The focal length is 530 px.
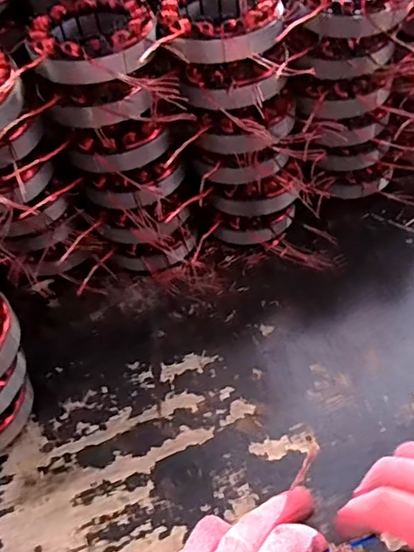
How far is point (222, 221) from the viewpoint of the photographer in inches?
18.12

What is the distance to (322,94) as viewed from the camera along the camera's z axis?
0.41 m

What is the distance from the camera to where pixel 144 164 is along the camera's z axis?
1.336ft

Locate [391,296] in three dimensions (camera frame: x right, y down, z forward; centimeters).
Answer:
(15.4, 1.7, 44.0)

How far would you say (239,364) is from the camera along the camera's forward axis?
40.6cm

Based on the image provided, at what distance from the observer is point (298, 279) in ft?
1.48

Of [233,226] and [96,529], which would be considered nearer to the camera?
[96,529]

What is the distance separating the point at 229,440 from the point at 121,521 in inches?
3.41

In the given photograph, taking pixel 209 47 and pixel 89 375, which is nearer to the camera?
pixel 209 47

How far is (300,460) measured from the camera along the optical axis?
354 mm

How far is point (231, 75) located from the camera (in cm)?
37.7

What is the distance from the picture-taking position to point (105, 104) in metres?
0.36

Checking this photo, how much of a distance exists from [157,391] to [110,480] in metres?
0.07

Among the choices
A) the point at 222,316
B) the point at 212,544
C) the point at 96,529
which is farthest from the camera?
the point at 222,316

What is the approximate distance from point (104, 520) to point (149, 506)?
0.03 m

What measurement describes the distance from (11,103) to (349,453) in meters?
0.32

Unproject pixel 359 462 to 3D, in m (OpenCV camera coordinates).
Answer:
(0.101, 0.124, 0.348)

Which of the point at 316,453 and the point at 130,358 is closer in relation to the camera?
the point at 316,453

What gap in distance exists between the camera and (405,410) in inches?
14.59

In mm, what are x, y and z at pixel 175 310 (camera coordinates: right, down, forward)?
(-26, 29, 444)

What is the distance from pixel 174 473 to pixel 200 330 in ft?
0.38

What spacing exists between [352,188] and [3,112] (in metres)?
0.30

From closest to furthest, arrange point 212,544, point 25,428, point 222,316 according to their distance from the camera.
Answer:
point 212,544
point 25,428
point 222,316
